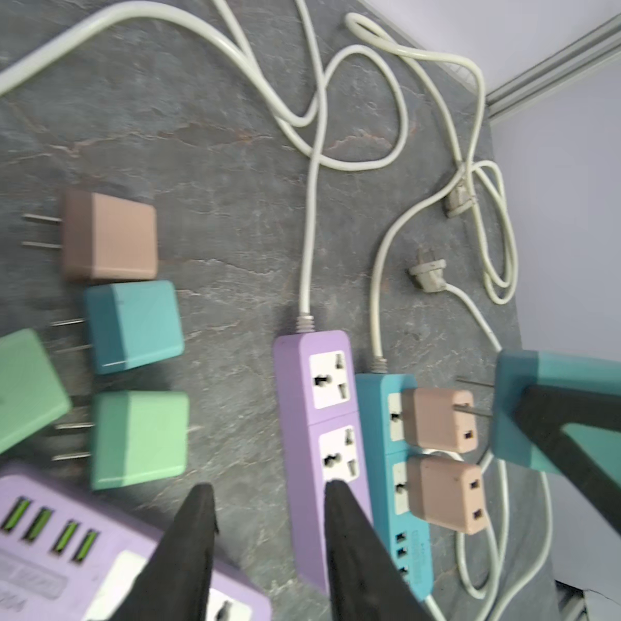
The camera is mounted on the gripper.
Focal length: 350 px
Explaining to a person looking back at the camera: is the teal plastic power strip near 403,531 on their right or left relative to the teal plug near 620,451?
[A] right
[B] left
A
Dragging the mouse pointer from the teal plastic power strip near 403,531 to the teal plug in this image, which way would it move, left or right?
[A] left
[B] right
B
If the teal plug gets picked up only if it is not farther from the camera than the teal plastic power strip near 403,531, does the teal plug get picked up?
[A] yes
[B] no
A
